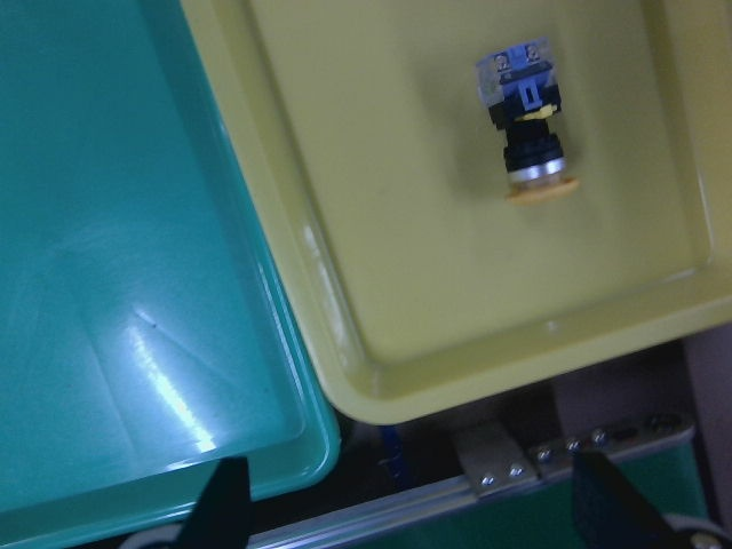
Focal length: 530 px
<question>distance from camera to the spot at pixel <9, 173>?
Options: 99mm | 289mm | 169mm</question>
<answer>289mm</answer>
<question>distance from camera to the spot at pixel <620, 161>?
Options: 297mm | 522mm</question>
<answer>297mm</answer>
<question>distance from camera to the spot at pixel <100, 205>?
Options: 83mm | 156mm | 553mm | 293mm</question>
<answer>293mm</answer>
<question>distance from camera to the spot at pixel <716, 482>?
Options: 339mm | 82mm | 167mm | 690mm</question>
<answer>339mm</answer>
